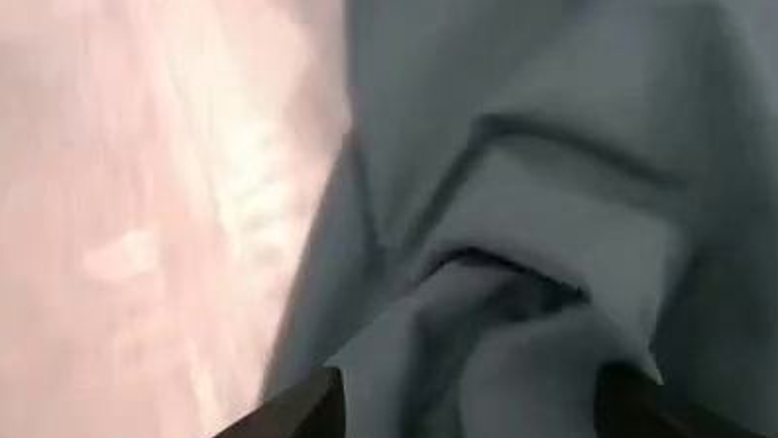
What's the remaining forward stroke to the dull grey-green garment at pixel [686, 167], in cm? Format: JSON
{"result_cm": 3.6}
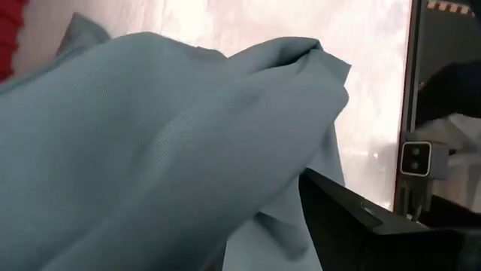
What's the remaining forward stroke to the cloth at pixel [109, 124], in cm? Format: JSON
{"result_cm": 8.4}
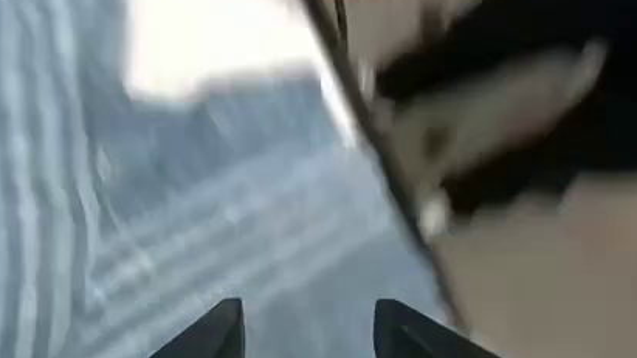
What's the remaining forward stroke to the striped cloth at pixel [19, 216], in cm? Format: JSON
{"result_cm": 14.8}
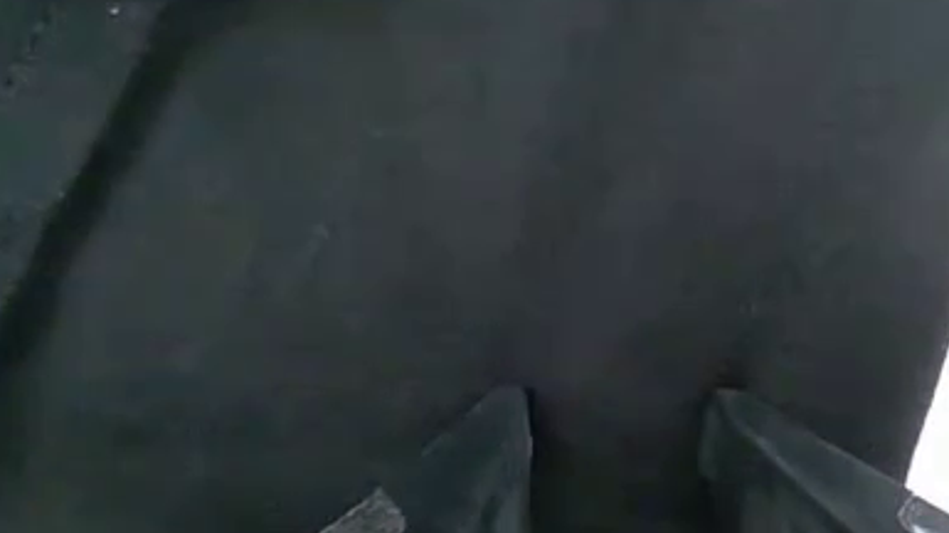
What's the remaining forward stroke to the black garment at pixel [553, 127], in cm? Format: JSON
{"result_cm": 2.4}
